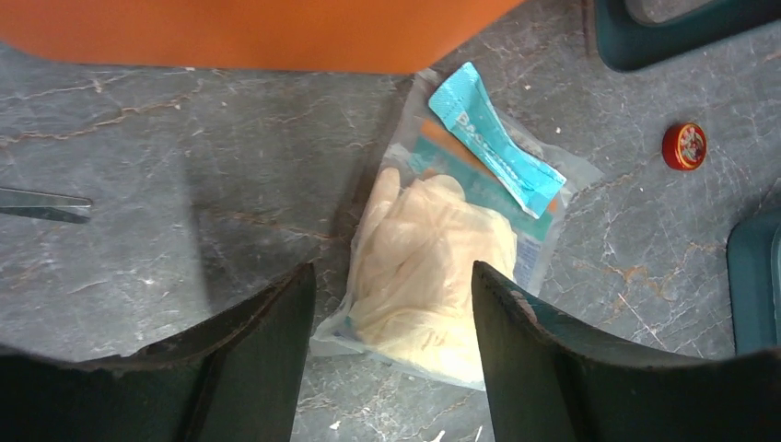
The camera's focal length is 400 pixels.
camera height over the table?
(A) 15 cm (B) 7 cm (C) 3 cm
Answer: A
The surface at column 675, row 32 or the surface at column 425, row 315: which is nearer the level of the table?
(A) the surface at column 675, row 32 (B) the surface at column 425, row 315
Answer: B
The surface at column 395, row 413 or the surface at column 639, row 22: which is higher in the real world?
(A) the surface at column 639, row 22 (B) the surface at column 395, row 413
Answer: A
